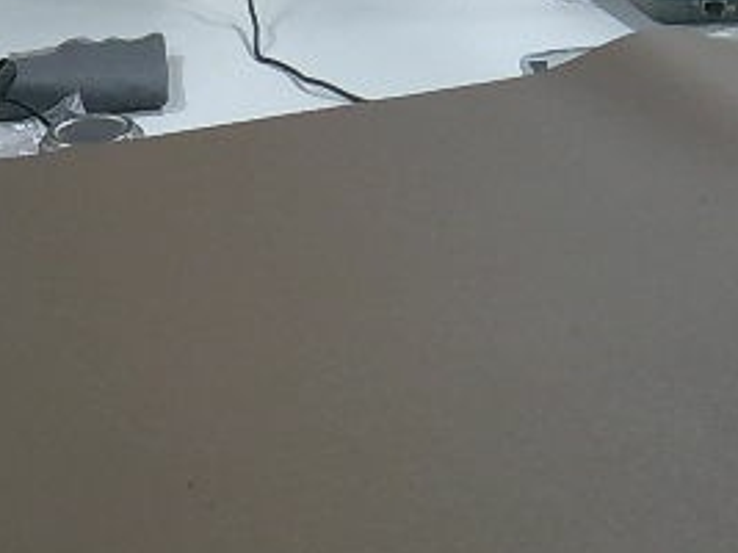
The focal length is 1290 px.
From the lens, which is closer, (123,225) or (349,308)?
(349,308)

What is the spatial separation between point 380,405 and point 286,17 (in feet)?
2.253

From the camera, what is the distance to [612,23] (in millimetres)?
945

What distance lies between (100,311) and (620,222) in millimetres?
173

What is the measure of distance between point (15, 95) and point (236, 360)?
498 millimetres

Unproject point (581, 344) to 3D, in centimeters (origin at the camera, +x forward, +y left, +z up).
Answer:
(37.2, -5.9, -1.9)

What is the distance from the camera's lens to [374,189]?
1.533ft

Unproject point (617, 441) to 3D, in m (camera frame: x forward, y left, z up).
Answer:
(0.331, -0.062, -0.042)

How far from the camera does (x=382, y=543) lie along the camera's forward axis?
297 mm

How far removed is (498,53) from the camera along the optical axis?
35.37 inches

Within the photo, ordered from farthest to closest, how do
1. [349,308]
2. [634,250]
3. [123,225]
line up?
[123,225] > [634,250] > [349,308]

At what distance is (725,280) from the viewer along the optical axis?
403mm

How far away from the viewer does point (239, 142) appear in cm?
51.1

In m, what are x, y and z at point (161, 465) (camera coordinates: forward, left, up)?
(0.324, 0.053, -0.048)

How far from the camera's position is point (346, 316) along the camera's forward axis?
38.8 cm

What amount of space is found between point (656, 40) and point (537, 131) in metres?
0.098

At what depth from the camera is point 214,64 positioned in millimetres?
908

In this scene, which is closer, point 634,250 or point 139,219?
point 634,250

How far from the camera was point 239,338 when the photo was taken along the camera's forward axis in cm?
37.8

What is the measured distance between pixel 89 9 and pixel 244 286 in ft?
2.262

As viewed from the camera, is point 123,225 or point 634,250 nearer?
point 634,250

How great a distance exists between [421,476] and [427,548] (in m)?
0.027

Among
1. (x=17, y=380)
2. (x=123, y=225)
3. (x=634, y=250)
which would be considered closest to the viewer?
(x=17, y=380)
